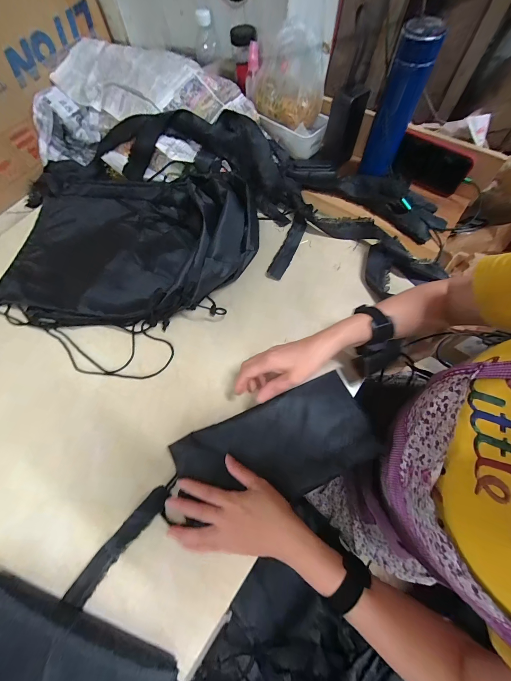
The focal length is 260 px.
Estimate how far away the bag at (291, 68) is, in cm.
54.3
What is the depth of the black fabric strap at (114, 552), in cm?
35.0
